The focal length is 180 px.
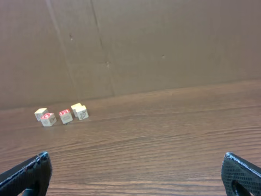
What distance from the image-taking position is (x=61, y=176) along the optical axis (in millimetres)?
350

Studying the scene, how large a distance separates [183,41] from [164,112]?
0.23 m

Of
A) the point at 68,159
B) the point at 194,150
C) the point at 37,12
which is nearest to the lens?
the point at 194,150

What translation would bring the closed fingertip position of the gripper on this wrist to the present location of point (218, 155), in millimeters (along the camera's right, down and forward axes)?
(159, 72, 223)

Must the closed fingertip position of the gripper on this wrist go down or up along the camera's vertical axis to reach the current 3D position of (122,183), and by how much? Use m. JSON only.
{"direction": "down", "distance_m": 0.114}

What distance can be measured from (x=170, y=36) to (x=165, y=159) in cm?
37.6

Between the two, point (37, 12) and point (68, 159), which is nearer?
point (68, 159)

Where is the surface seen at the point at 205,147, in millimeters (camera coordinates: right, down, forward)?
(148, 98, 341)

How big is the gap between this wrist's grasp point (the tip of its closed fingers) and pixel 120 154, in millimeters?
291

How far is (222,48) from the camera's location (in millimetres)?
538

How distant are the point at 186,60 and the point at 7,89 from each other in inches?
27.39

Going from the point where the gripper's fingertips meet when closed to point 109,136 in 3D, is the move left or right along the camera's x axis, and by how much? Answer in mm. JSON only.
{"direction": "left", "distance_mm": 55}

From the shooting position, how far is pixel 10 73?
681 mm

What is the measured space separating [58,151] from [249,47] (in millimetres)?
616

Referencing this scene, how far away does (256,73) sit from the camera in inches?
21.94

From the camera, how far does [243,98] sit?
0.47 meters

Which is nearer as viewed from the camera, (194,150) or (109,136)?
(194,150)

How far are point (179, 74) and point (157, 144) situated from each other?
0.978 ft

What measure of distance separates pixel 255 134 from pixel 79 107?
0.46m

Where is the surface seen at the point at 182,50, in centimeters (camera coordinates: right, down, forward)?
(16.6, -15.2, 55.6)

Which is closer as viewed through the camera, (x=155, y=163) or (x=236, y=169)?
(x=236, y=169)

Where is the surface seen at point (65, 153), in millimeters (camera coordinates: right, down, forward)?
(-151, 129, 411)

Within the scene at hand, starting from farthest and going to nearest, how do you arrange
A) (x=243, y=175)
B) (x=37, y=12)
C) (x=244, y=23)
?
1. (x=37, y=12)
2. (x=244, y=23)
3. (x=243, y=175)

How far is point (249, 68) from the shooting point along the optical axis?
21.82 inches

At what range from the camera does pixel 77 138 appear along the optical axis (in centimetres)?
45.8

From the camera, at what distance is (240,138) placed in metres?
0.34

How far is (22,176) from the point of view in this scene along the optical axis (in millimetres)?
73
